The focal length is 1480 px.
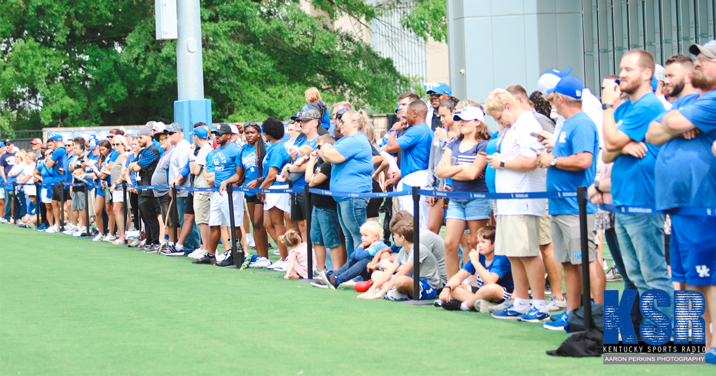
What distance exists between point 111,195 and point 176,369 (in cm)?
1988

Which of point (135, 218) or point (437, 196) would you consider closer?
point (437, 196)

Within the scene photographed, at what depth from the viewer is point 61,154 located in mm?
33875

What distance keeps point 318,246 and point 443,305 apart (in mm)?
4899

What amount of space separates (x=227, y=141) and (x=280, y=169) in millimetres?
1922

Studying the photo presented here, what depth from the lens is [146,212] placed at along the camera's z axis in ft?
87.3

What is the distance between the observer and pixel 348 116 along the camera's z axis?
56.6 feet

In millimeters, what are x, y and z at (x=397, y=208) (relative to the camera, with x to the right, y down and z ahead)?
(622, 328, 23641)

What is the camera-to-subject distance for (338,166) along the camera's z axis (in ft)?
57.1

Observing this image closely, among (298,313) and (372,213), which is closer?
(298,313)

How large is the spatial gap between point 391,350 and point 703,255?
2.41m

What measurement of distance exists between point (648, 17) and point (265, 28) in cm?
1913

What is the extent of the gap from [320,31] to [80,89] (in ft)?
31.0

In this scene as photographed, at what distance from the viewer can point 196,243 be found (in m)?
25.0

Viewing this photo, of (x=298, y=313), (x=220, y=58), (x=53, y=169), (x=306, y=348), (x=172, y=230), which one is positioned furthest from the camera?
(x=220, y=58)

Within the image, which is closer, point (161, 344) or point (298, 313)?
point (161, 344)

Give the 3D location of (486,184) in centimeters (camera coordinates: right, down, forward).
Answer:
(118, -3, 1359)

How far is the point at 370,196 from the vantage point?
54.7 ft

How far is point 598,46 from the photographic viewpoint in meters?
36.3

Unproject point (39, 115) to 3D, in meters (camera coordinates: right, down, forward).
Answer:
(-12.95, -2.94, 60.28)

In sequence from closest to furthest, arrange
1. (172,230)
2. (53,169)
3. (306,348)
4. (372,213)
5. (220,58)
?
(306,348) → (372,213) → (172,230) → (53,169) → (220,58)

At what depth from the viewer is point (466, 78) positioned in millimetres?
32562

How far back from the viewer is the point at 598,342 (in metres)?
9.83
